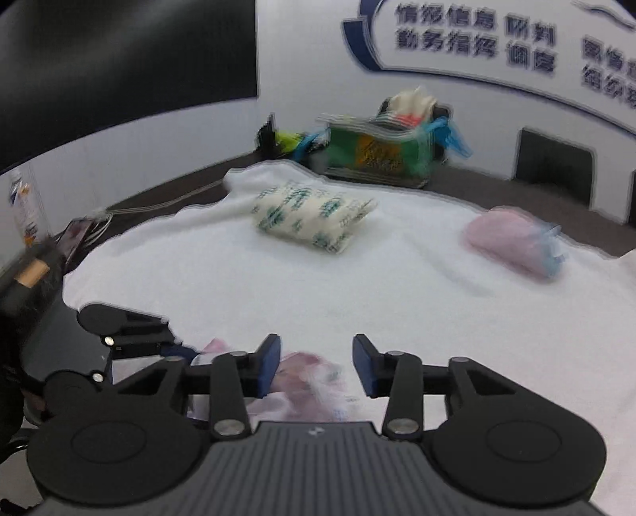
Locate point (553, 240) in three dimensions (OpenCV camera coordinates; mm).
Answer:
(346, -44, 334)

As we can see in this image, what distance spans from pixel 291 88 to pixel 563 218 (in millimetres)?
2823

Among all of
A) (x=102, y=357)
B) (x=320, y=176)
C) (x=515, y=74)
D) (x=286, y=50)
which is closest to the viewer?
(x=102, y=357)

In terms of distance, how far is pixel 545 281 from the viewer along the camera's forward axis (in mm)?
343

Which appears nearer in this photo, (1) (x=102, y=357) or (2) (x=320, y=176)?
(1) (x=102, y=357)

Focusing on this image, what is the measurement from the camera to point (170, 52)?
151.9 cm

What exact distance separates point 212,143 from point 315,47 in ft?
4.761

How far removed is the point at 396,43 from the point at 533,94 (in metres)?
1.233

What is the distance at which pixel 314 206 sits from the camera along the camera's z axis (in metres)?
0.409

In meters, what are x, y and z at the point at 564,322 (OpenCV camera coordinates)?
(0.308, 0.066, 0.271)

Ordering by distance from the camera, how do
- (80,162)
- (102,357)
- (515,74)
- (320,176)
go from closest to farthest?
(102,357)
(320,176)
(80,162)
(515,74)

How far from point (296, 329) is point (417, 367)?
0.214 m

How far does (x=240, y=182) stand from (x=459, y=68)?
2.324m

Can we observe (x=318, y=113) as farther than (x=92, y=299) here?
Yes

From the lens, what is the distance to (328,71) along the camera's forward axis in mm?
2419

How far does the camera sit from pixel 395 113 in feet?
5.420

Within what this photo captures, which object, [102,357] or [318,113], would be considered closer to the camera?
[102,357]

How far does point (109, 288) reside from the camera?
13.75 inches

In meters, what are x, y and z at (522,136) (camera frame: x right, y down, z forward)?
(1.075, -0.700, 1.168)

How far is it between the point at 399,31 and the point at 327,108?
41.91 inches

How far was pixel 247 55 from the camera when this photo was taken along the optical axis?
2.076 metres

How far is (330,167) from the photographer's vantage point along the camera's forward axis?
77.4 centimetres

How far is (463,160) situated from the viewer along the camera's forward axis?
7.115 ft
